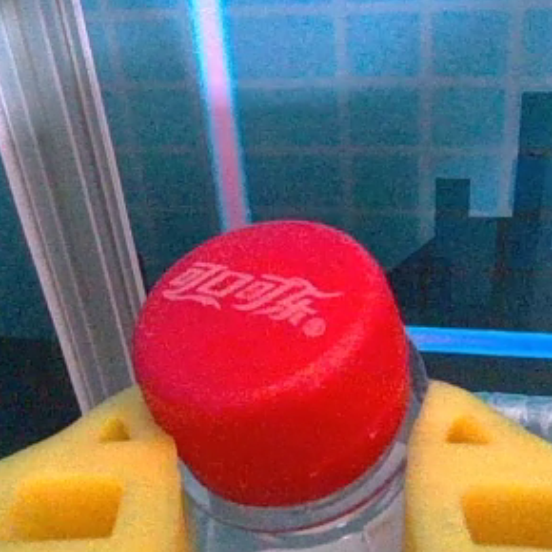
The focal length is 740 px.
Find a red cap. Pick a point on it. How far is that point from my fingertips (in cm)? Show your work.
Where the fingertips would meet: at (293, 446), depth ~ 9.3 cm
Red cap: at (269, 347), depth ~ 7.6 cm
Ahead = object depth - fingertip depth = 7.6 - 9.3 = -1.7 cm
Right of the fingertips ~ -0.3 cm
Down from the fingertips ~ -1.6 cm
Total distance = sqrt(ahead**2 + right**2 + down**2) = sqrt((-1.7)**2 + (-0.3)**2 + (-1.6)**2) = 2.4 cm
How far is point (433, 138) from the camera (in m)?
0.346
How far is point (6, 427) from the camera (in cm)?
35.5
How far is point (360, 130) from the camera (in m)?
0.350
